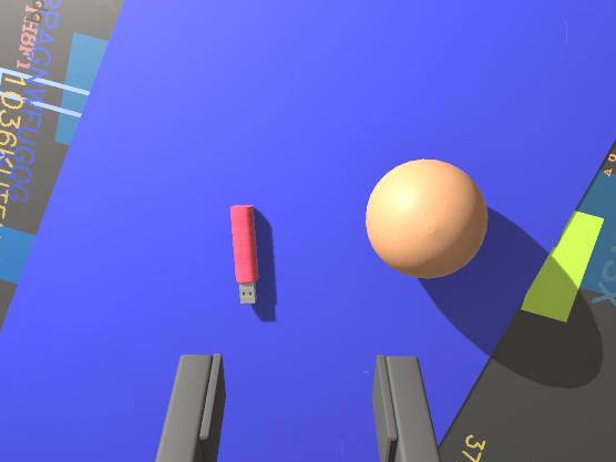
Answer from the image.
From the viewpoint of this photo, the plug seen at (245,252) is 30.3 centimeters away.
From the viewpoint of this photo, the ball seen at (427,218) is 24.5 centimeters away.
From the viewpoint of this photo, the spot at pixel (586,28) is 27.7 centimeters away.
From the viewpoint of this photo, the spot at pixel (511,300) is 30.4 centimeters away.
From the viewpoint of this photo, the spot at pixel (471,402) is 31.8 centimeters away.
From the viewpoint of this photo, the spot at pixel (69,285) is 33.1 centimeters away.
